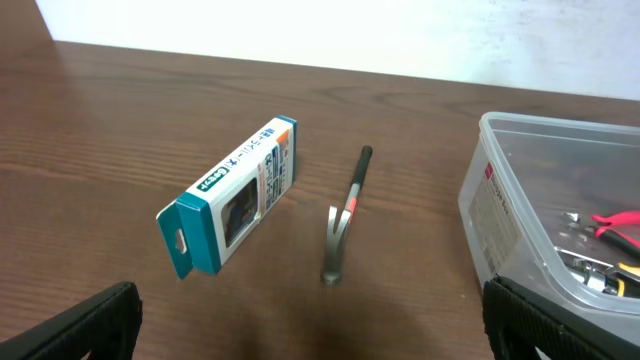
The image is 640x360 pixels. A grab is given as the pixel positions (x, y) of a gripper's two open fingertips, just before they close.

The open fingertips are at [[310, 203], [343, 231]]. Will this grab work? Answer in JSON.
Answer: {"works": false, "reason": "finger_hits_object"}

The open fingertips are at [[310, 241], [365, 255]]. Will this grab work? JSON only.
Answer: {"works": true}

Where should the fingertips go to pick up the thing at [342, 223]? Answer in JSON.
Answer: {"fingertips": [[317, 244], [358, 251]]}

